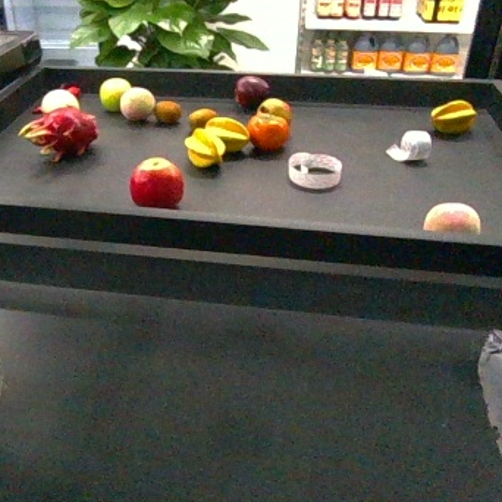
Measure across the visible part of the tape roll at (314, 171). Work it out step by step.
Physical size ≈ 9.5 cm
Opposite edges: (289, 171), (341, 171)
Size in pixels = 341 − 289 = 52 px
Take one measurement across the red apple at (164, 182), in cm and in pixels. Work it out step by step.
Physical size ≈ 9.3 cm
Opposite edges: (129, 182), (184, 182)
Size in pixels = 184 − 129 = 55 px
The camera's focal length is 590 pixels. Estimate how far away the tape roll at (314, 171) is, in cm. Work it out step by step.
Distance from the camera = focal length × physical size / size in pixels = 590 × 9.5 / 52 = 107.8 cm
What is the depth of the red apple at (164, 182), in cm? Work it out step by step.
Distance from the camera = focal length × physical size / size in pixels = 590 × 9.3 / 55 = 99.8 cm
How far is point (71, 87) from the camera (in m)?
1.528
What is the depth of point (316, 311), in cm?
77.1
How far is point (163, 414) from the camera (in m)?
0.637
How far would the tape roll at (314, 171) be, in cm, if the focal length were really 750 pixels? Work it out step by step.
Distance from the camera = focal length × physical size / size in pixels = 750 × 9.5 / 52 = 137.0 cm
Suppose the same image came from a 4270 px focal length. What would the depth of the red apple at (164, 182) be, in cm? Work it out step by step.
Distance from the camera = focal length × physical size / size in pixels = 4270 × 9.3 / 55 = 722.0 cm
